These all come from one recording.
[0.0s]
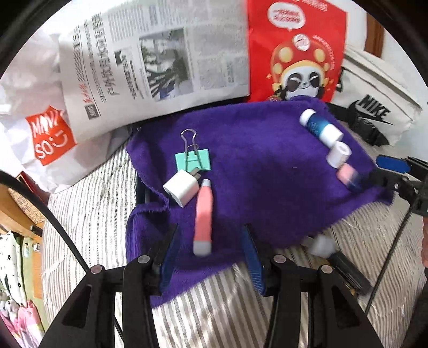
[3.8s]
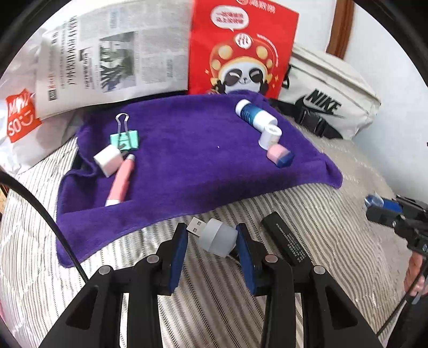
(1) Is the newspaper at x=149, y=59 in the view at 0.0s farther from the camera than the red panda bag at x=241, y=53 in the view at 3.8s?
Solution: no
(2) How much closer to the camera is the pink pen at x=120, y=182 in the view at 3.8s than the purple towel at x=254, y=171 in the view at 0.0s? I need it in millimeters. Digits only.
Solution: 44
